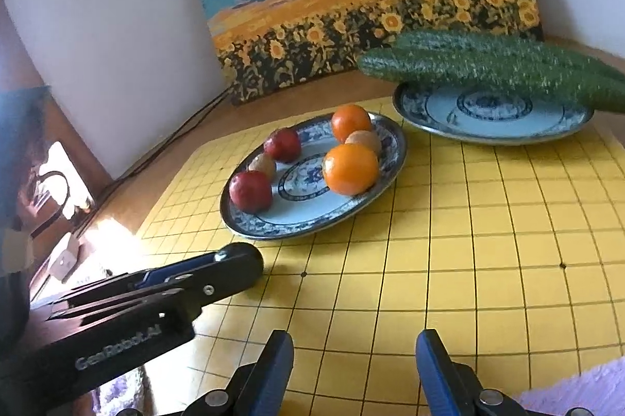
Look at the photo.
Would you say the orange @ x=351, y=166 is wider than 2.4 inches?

no

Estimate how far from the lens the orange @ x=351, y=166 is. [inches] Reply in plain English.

Looks like 7.2 inches.

